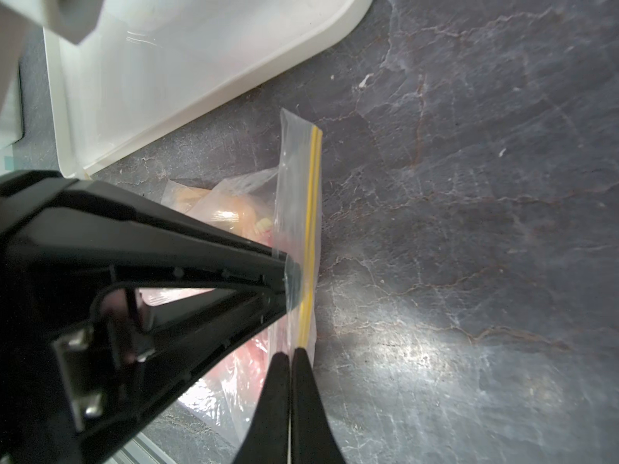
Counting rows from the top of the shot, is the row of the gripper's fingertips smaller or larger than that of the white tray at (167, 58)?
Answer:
Larger
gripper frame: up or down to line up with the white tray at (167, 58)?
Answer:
Up
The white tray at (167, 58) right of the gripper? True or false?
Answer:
False
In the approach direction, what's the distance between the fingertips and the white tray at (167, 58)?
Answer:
201 mm
